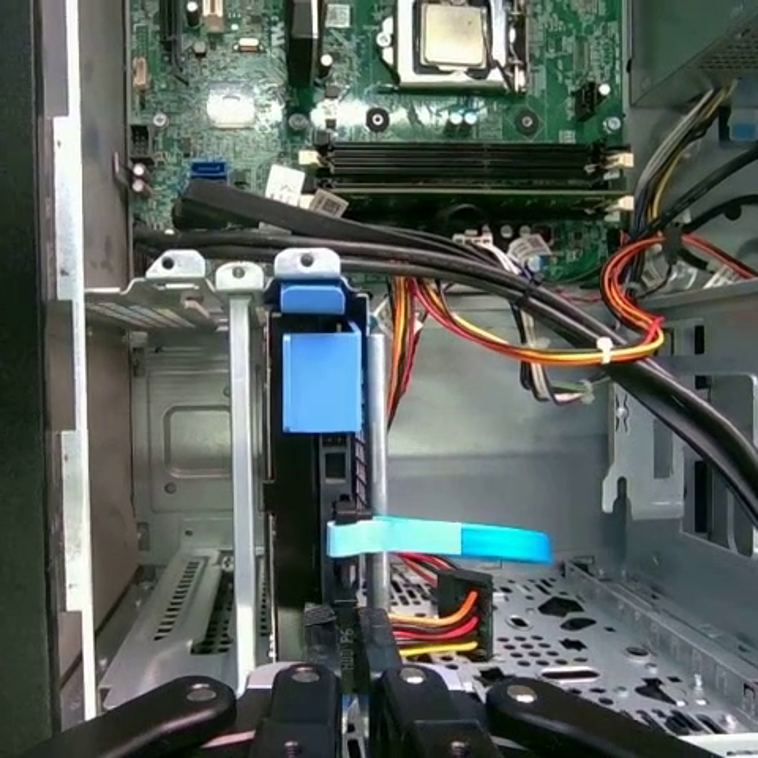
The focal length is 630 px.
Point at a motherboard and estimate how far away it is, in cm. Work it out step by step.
Pixel: (458, 117)
Endpoints: (130, 140), (622, 140)
Apparent size = 622 − 130 = 492 px
Real size ≈ 24.1 cm
Distance from the camera = focal length × real size / apparent size = 630 × 24.1 / 492 = 30.9 cm
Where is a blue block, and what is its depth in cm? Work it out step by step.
Pixel: (321, 363)
Endpoints: (322, 333), (322, 431)
Apparent size = 431 − 333 = 98 px
Real size ≈ 2.6 cm
Distance from the camera = focal length × real size / apparent size = 630 × 2.6 / 98 = 16.7 cm
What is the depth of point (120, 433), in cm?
28.8
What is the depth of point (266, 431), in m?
0.170
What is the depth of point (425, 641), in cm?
16.7
